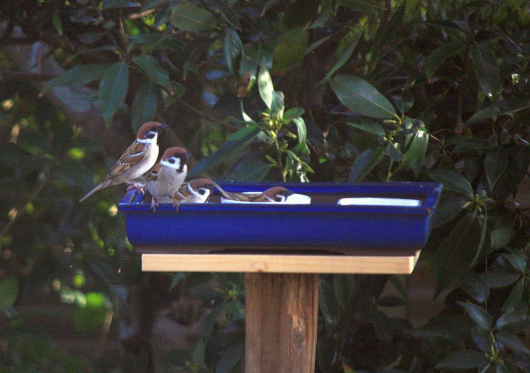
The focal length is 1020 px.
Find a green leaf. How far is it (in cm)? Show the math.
Location: (457, 250)
Endpoints: (437, 291), (476, 214)
Apparent size = sqrt((476 - 437)**2 + (291 - 214)**2) = 86 px
Actual size ~ 14.1 cm
Distance from the camera = focal length * actual size / apparent size = 1020 * 14.1 / 86 = 167.2 cm
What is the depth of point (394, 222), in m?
1.298
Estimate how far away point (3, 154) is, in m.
1.938
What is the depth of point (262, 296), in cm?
146.9
